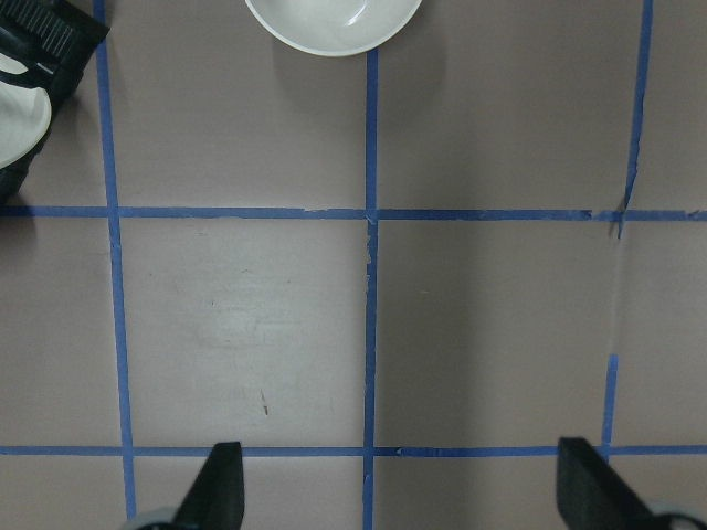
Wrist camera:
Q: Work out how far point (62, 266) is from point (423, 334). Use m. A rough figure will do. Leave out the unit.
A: 0.35
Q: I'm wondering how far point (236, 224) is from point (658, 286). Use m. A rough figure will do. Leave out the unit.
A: 0.41
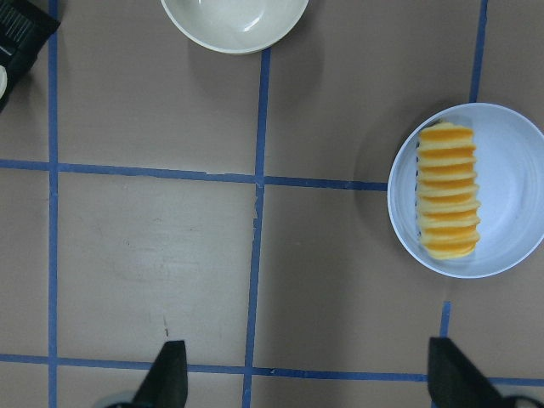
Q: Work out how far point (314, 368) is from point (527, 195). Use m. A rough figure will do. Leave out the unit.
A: 0.33
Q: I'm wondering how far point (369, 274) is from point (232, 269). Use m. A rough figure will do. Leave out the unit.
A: 0.17
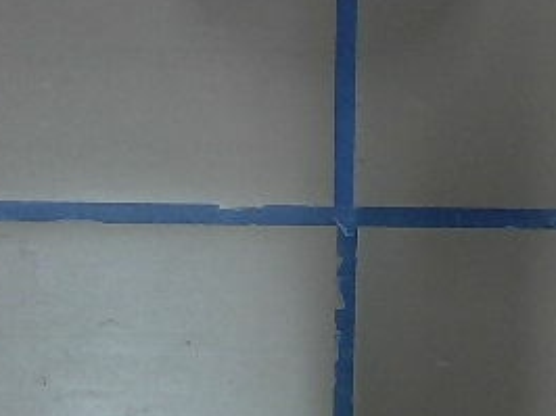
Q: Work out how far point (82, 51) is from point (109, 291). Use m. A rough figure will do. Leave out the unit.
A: 0.12
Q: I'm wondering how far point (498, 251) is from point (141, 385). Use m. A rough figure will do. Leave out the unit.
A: 0.19
